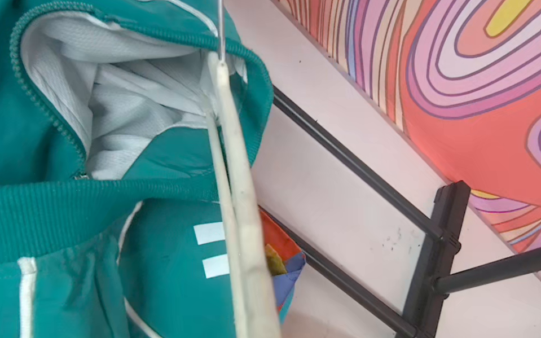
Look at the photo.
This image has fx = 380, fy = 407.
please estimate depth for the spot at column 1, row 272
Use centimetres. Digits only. 16.7
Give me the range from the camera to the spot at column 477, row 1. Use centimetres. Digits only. 54.4
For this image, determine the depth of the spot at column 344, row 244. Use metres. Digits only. 0.514
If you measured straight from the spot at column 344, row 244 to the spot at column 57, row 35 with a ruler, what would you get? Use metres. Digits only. 0.402
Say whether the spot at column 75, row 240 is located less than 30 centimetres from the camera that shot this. Yes
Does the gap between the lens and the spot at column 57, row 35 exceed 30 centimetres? No
